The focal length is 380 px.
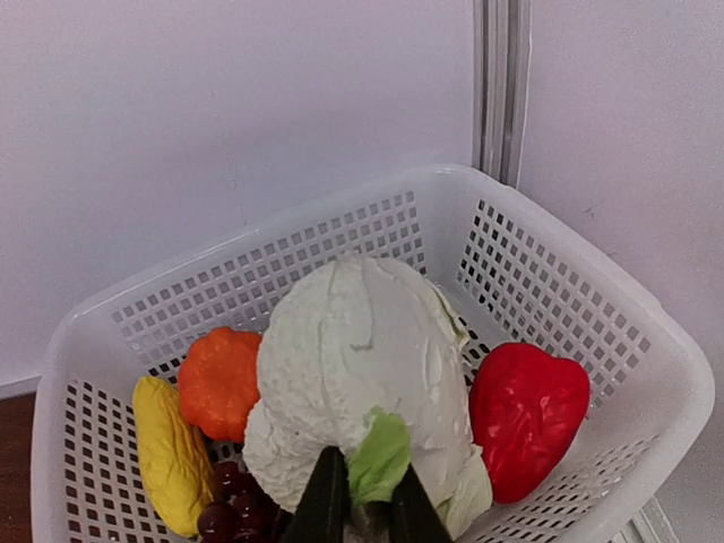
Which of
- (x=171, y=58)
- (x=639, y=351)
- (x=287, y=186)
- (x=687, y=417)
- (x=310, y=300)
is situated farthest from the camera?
(x=287, y=186)

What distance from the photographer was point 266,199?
281 mm

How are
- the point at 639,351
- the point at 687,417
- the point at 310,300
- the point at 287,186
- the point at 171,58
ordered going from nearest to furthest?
the point at 310,300 → the point at 687,417 → the point at 639,351 → the point at 171,58 → the point at 287,186

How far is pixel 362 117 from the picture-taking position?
0.26 meters

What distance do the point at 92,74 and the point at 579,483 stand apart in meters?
0.38

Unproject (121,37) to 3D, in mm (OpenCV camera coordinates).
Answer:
(-154, -145, 175)

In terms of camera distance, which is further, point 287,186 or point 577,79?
point 287,186

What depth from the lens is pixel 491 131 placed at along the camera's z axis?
0.28 m

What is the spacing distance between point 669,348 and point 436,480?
0.519ft

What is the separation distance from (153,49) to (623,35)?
0.916 ft

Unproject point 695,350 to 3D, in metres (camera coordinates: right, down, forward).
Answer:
(0.175, 0.043, 0.150)

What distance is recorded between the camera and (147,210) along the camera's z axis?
0.25 meters

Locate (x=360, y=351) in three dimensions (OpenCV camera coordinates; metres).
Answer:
(-0.002, 0.019, 0.088)

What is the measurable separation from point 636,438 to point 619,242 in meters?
0.12

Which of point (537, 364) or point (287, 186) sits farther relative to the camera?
point (287, 186)

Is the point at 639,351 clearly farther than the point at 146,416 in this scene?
No

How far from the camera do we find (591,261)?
205mm

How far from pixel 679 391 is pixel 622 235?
0.10 metres

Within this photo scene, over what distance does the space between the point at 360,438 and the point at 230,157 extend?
9.04 inches

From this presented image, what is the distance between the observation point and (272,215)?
0.893ft

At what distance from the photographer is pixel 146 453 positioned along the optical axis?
0.20 meters

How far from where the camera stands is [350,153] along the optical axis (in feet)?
0.91

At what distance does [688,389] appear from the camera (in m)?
0.14
